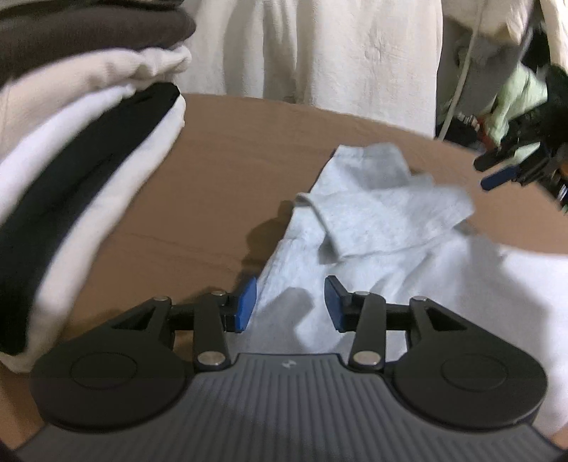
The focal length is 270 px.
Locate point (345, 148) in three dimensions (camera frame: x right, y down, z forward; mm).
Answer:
(78, -103, 347)

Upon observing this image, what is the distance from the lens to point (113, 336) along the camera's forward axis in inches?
2.39

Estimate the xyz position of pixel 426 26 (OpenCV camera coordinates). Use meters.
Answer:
(0.425, -0.607, 0.559)

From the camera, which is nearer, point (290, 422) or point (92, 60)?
point (290, 422)

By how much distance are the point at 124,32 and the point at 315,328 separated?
0.274m

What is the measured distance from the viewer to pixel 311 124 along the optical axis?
43.9 cm

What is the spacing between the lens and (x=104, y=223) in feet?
0.586

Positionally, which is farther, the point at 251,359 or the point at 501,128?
the point at 501,128

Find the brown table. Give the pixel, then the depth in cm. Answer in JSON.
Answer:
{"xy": [231, 160], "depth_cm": 30.4}

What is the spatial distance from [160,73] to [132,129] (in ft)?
0.231

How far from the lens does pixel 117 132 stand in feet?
0.612

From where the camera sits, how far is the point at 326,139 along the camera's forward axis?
1.316 feet

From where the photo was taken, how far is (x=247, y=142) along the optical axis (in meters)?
0.348

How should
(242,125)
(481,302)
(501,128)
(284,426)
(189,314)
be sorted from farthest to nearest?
1. (501,128)
2. (242,125)
3. (481,302)
4. (189,314)
5. (284,426)

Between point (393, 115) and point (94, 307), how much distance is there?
819 millimetres

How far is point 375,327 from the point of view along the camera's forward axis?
76 millimetres

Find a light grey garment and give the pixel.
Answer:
(373, 217)

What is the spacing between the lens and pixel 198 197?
0.809 feet

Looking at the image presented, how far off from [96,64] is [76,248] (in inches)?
5.41
